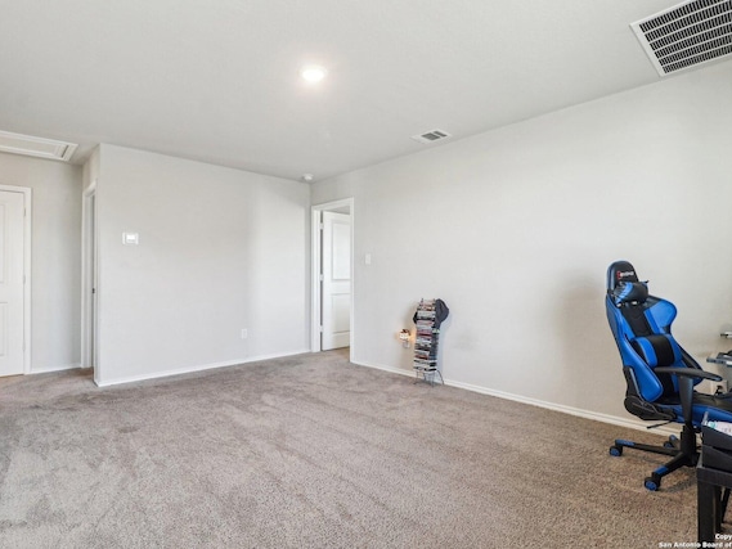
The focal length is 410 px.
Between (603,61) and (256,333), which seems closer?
(603,61)

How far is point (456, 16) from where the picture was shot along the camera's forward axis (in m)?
2.16

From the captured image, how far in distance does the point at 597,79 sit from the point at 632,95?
1.25 feet

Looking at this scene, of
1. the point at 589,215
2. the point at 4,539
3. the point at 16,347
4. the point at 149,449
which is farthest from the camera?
the point at 16,347

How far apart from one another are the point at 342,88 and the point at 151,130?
1994 millimetres

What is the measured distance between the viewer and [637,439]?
284 cm

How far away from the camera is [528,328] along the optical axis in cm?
360

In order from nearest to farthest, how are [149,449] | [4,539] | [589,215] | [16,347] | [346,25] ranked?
[4,539]
[346,25]
[149,449]
[589,215]
[16,347]

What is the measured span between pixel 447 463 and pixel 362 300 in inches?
113

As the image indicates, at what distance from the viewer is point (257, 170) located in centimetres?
523

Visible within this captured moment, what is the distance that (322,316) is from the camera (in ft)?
19.8

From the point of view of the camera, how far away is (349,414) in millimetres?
3314

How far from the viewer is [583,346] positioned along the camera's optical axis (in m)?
3.27

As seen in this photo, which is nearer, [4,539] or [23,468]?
[4,539]

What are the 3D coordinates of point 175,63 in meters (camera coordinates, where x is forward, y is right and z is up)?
(2.59, -1.22, 1.35)

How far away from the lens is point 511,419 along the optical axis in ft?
10.5

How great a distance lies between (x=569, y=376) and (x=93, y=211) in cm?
541

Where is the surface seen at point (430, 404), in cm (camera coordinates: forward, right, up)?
(360, 56, -114)

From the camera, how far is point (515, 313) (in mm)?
3685

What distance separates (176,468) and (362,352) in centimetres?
298

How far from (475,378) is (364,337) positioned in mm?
1577

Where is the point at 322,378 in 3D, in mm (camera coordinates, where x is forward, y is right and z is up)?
(4455, -482, -1142)

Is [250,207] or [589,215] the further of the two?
[250,207]
